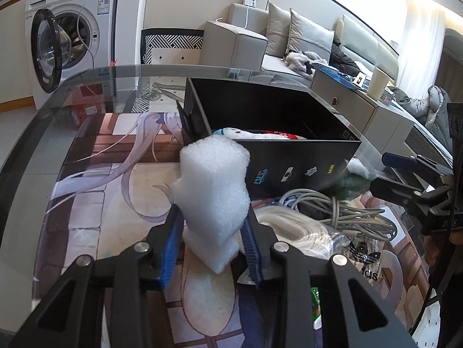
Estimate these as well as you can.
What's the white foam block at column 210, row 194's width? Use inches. 1.5 inches.
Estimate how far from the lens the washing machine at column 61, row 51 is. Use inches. 22.9 inches.
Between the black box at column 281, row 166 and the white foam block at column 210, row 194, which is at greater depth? The black box.
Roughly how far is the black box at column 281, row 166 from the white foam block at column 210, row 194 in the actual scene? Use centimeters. 9.8 centimeters.
